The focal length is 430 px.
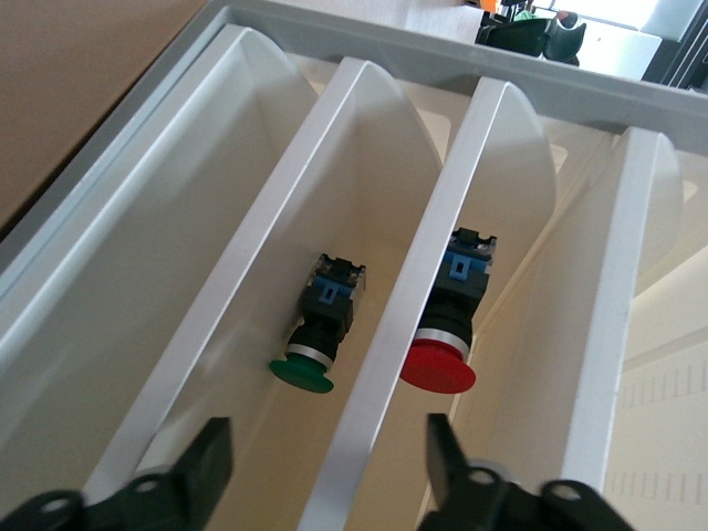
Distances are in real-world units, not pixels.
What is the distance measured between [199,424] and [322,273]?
0.350 ft

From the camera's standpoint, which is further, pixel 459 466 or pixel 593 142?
pixel 593 142

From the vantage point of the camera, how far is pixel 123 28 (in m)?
0.177

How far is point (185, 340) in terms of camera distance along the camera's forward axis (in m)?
0.144

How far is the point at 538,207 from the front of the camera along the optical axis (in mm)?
236

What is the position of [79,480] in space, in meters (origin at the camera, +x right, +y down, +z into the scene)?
(-0.130, 0.098, 0.198)

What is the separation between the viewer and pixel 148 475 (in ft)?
0.370

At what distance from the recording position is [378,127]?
223 millimetres

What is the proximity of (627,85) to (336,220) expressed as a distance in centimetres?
15.3

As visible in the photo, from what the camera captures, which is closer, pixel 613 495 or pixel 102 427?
pixel 102 427

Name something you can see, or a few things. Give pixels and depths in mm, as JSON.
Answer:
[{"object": "green-capped push button", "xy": [315, 328], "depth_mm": 243}, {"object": "red-capped push button", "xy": [448, 331], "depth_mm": 198}]

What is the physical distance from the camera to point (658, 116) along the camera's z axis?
0.181m

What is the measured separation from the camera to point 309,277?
0.244 metres

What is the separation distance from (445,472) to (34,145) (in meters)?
0.184

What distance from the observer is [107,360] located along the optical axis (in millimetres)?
194

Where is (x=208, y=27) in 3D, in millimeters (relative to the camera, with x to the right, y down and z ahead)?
(-72, -117, 205)

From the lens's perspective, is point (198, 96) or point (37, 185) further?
point (198, 96)
